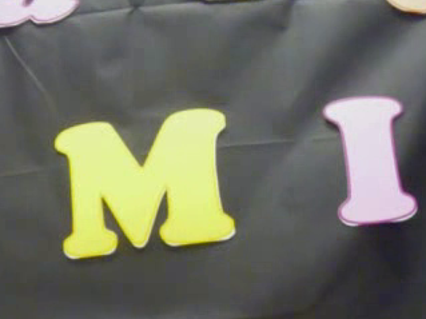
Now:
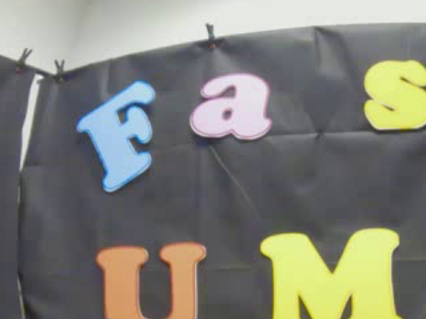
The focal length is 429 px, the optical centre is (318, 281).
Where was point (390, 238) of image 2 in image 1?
[214, 119]
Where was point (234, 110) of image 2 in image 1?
out of view
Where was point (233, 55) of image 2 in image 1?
out of view
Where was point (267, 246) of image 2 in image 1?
[63, 140]
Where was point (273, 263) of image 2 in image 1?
[69, 160]
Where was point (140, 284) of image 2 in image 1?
out of view
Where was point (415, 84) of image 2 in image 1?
out of view
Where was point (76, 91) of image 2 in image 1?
out of view
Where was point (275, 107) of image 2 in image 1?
out of view
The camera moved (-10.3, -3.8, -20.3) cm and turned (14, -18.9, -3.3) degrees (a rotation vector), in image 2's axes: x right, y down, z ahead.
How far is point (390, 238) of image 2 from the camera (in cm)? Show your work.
Match in image 1: (214, 119)
Lens distortion: too large to triangulate
Depth ≈ 109.6 cm
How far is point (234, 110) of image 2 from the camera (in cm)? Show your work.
Match in image 1: out of view, so can't triangulate
Depth ≈ 114.6 cm
